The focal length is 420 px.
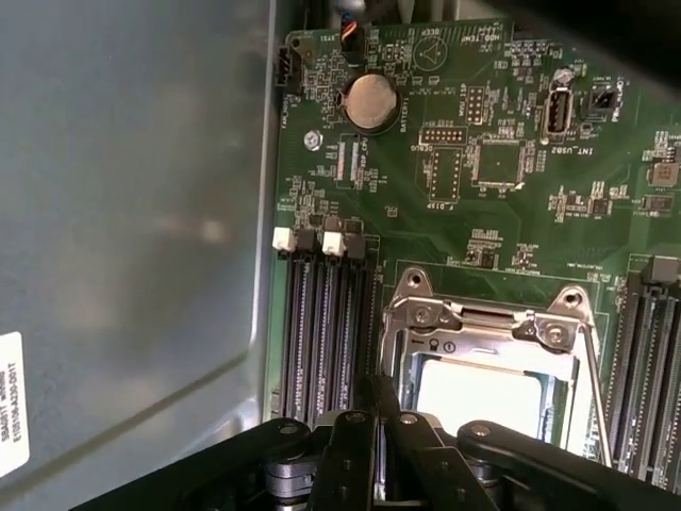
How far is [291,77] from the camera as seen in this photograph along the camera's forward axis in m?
0.17

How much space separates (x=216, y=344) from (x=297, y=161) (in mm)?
80

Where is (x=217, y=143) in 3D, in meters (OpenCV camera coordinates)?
(-0.042, -0.040, 0.144)

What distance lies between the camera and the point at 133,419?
4.73 inches

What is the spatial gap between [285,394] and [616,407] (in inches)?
4.98

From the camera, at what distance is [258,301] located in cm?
17.8

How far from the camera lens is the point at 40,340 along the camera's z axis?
9.1cm

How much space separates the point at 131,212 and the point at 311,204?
0.253 ft

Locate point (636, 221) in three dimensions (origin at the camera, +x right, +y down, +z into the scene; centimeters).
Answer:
(9.8, -1.3, 13.8)

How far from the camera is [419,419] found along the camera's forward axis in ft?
0.38

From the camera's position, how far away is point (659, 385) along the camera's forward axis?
0.14 metres

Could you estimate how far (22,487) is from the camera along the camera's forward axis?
91 millimetres

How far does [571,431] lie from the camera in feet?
0.49

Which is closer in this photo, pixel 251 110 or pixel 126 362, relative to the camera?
pixel 126 362

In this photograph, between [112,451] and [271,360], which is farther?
[271,360]

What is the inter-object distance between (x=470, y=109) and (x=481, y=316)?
0.247 feet
